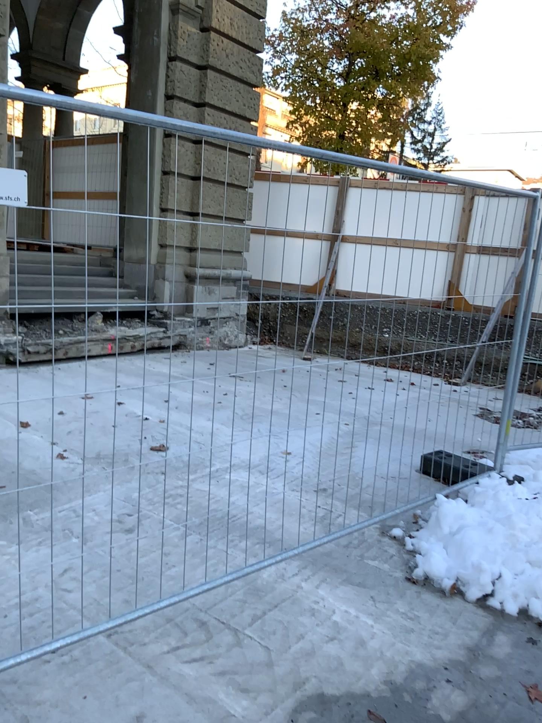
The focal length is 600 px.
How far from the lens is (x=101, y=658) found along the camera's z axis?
228 centimetres

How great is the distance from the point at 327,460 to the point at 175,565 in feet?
5.58

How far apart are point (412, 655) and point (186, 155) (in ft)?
6.86

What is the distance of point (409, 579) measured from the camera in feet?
9.71

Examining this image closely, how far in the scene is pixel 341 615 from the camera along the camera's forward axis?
8.63 ft

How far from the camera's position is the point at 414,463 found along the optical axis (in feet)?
14.5

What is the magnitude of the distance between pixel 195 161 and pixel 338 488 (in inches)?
100

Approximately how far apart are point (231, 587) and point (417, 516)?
131cm

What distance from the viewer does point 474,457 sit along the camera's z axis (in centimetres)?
440

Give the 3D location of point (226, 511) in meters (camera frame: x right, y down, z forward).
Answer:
(-0.26, 0.93, 3.57)

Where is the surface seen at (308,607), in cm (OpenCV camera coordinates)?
(17, 113, 268)

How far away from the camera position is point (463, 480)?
413 cm

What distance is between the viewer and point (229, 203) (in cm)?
224

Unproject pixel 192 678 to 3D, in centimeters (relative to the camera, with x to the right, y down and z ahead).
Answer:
(-29, 119, 222)

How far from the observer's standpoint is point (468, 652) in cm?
244

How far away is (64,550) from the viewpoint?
2795 mm

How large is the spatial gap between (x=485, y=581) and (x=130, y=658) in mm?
1648
